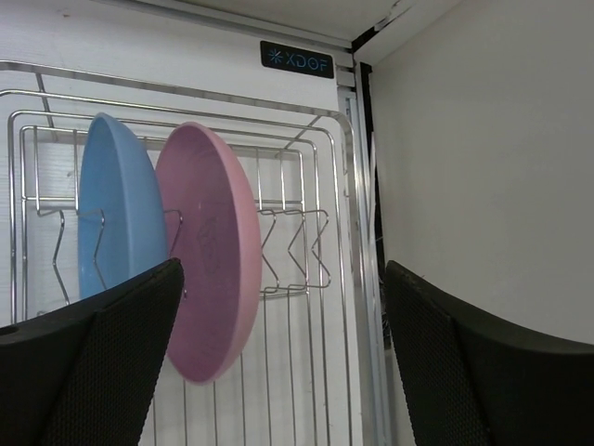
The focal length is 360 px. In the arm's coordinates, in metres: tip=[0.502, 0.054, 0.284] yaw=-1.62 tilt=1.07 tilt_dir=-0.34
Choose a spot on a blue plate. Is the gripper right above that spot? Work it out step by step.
Blue plate: at (109, 218)
Where the gripper would land: (233, 268)
Error right in the image ≈ -0.064 m
Error up in the image ≈ 0.037 m
Image right, in the arm's axes = (cos(yaw), sin(yaw)) = (cos(-1.62), sin(-1.62)) = (-0.049, -0.999)
Image up, in the arm's axes = (-sin(yaw), cos(yaw)) = (0.999, -0.049)
Move = error right × image right + error up × image up = -0.064 × (-0.049, -0.999) + 0.037 × (0.999, -0.049) = (0.040, 0.062) m
Target = tip + move = (0.502, 0.054) + (0.040, 0.062) = (0.542, 0.116) m
Distance to move = √(0.040² + 0.062²) = 0.074 m
Lined up (within 0.02 m)? 0.074 ≥ 0.02, so no
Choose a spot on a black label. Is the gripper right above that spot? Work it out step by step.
Black label: at (296, 59)
Where the gripper would land: (233, 268)
Error right in the image ≈ 0.142 m
Error up in the image ≈ 0.273 m
Image right, in the arm's axes = (cos(yaw), sin(yaw)) = (cos(-1.62), sin(-1.62)) = (-0.049, -0.999)
Image up, in the arm's axes = (-sin(yaw), cos(yaw)) = (0.999, -0.049)
Move = error right × image right + error up × image up = 0.142 × (-0.049, -0.999) + 0.273 × (0.999, -0.049) = (0.266, -0.155) m
Target = tip + move = (0.502, 0.054) + (0.266, -0.155) = (0.768, -0.101) m
Distance to move = √(0.266² + (-0.155)²) = 0.308 m
Lined up (within 0.02 m)? 0.308 ≥ 0.02, so no
